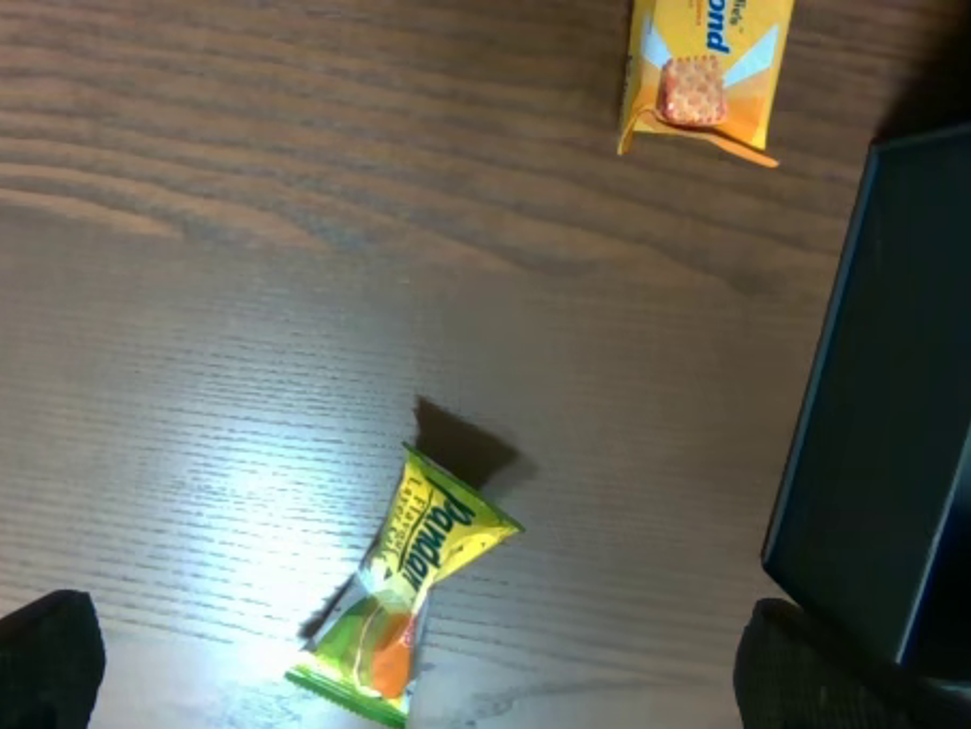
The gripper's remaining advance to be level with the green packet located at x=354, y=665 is 13.7 centimetres.
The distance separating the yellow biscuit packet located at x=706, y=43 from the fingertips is 22.7 centimetres.
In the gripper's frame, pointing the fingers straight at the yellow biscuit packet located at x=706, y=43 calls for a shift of 9.9 centimetres right and 7.4 centimetres up.
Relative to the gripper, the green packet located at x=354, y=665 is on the left.
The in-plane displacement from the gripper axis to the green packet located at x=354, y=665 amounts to 2.4 centimetres left and 15.8 centimetres down.
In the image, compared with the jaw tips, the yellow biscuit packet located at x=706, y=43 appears higher.
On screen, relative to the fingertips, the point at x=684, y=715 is lower.
